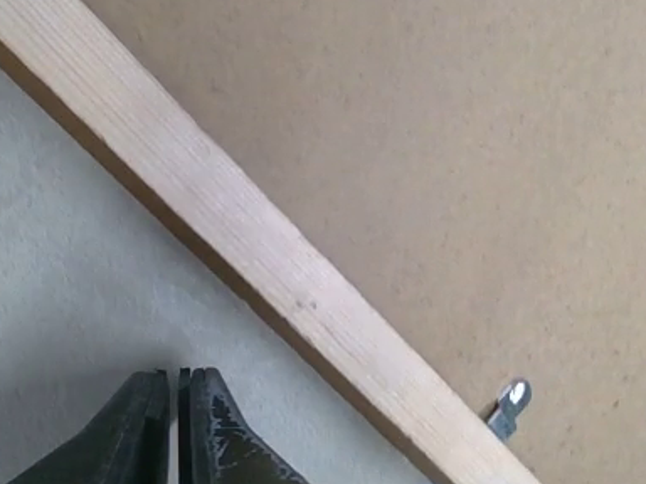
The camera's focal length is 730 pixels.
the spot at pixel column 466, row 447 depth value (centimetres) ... 17.2
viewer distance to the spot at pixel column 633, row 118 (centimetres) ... 19.3
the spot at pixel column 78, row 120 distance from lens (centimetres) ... 12.7
